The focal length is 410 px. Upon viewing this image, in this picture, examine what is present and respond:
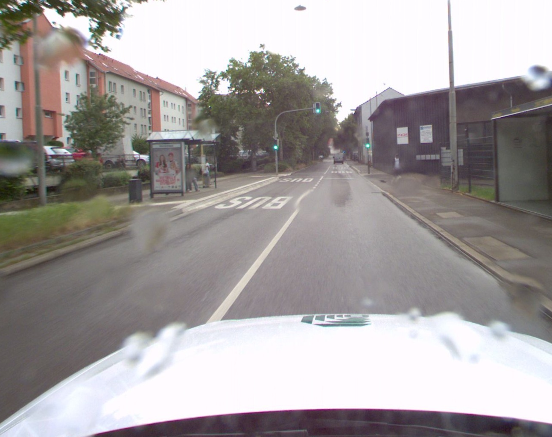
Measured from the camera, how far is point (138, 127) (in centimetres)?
6758

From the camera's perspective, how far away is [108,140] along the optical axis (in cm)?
2236

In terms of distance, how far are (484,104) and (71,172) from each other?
23.3 m

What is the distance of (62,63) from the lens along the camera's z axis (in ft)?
33.0

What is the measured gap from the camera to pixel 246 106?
44020 mm

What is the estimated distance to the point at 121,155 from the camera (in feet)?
87.9

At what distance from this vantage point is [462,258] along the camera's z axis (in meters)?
6.10

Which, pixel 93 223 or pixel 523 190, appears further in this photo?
pixel 523 190

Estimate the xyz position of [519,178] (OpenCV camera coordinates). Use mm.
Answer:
(6911, -1072, 10915)

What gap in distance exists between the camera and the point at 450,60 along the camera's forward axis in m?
14.2

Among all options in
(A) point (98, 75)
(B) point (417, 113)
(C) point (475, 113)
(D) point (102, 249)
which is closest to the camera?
(D) point (102, 249)

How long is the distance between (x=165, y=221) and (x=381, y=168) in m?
32.9

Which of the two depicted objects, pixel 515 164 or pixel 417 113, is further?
pixel 417 113

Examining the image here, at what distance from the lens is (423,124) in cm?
2763

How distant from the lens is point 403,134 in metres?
29.1

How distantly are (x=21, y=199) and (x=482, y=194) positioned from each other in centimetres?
1777

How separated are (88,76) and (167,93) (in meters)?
25.8

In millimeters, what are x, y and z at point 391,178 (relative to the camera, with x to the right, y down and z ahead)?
(8227, -2802, 28367)

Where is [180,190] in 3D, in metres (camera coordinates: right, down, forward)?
(-3.80, -1.21, 17.64)

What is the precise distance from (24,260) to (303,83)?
3821 centimetres

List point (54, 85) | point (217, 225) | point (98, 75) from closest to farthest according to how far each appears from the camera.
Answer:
point (217, 225) < point (54, 85) < point (98, 75)

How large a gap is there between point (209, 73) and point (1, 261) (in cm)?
4652

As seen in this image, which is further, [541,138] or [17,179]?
[17,179]
